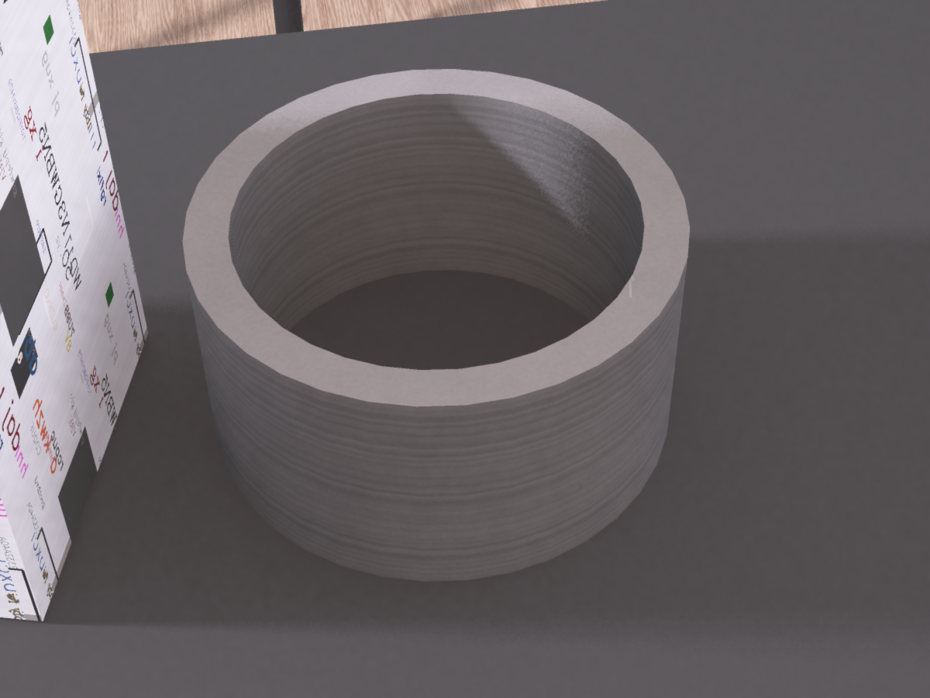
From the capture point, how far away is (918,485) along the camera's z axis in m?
0.32

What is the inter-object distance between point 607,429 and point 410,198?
81mm

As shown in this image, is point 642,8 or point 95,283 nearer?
point 95,283

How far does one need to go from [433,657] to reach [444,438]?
0.142ft

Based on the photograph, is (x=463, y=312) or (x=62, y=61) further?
(x=463, y=312)

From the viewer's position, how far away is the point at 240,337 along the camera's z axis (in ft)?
0.92

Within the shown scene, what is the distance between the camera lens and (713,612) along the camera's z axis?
0.974ft

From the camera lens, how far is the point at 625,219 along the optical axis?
31.6 cm

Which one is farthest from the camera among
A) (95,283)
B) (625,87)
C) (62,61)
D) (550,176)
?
(625,87)

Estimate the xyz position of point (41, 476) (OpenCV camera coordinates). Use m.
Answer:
(-0.075, 0.023, 0.289)

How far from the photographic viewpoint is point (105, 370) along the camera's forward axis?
320 millimetres

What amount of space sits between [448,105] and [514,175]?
0.82 inches

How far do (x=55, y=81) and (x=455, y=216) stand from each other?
0.324ft

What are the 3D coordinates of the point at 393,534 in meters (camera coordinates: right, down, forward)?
(-0.013, 0.033, 0.293)

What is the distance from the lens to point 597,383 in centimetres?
27.7

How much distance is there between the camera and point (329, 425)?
276mm

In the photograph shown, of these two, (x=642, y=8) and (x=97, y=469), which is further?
(x=642, y=8)

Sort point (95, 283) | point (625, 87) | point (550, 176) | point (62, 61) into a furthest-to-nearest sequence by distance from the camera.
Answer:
point (625, 87) > point (550, 176) > point (95, 283) > point (62, 61)

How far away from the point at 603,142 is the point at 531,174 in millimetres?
24

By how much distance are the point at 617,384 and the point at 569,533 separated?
3.6 cm

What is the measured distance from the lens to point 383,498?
0.29m

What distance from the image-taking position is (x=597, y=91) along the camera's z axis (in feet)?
1.33

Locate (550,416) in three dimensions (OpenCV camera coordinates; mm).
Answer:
(14, 11, 276)
